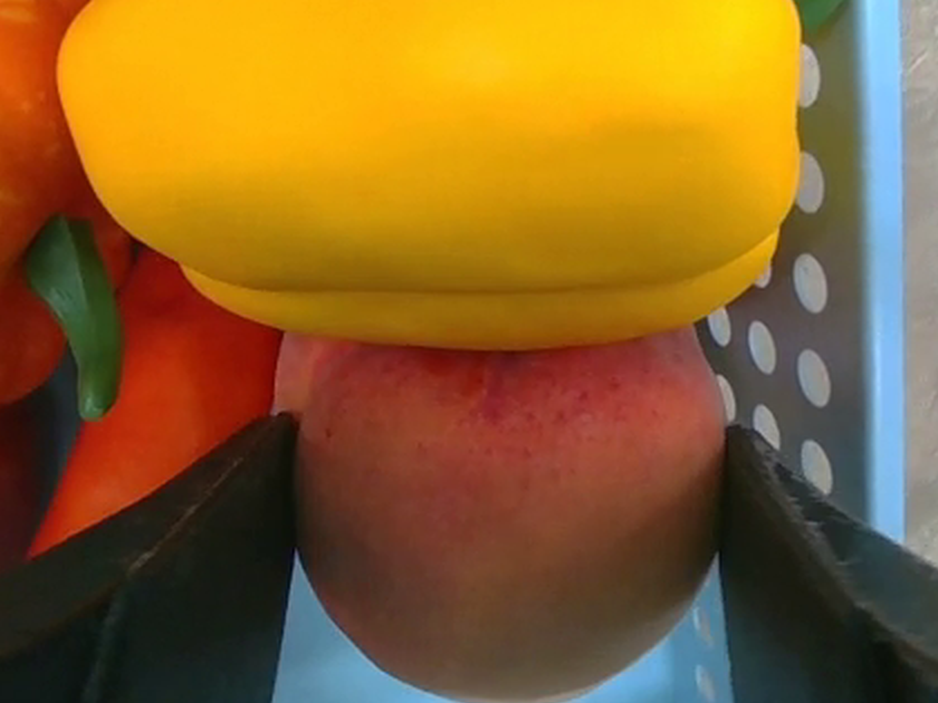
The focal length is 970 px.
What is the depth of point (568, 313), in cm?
10.6
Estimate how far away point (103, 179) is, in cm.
10.3
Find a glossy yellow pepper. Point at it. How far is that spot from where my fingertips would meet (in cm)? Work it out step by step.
Where the fingertips would meet: at (514, 443), depth: about 14.8 cm
Glossy yellow pepper: at (434, 43), depth: about 8.8 cm
Ahead = object depth - fingertip depth = 8.8 - 14.8 = -6.0 cm
Right of the fingertips: about -0.4 cm
Down from the fingertips: about -4.6 cm
Distance = sqrt(ahead^2 + right^2 + down^2) = sqrt((-6.0)^2 + (-0.4)^2 + (-4.6)^2) = 7.6 cm
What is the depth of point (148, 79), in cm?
9.6
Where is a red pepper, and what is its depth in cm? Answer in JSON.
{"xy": [197, 351], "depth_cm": 14.9}
